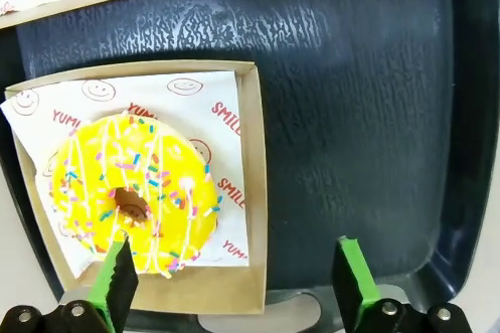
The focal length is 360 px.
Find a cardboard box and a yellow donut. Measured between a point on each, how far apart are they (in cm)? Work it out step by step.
Cardboard box: at (197, 290), depth ≈ 20.6 cm
Yellow donut: at (123, 154), depth ≈ 17.1 cm
Gap in the image plane ≈ 8.8 cm
Depth gap = 20.6 - 17.1 = 3.5 cm
Total distance = √(gap in the image plane² + depth gap²) = √(8.8² + 3.5²) = 9.5 cm
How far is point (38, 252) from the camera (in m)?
0.22
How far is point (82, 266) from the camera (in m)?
0.21
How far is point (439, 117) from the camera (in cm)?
18.5
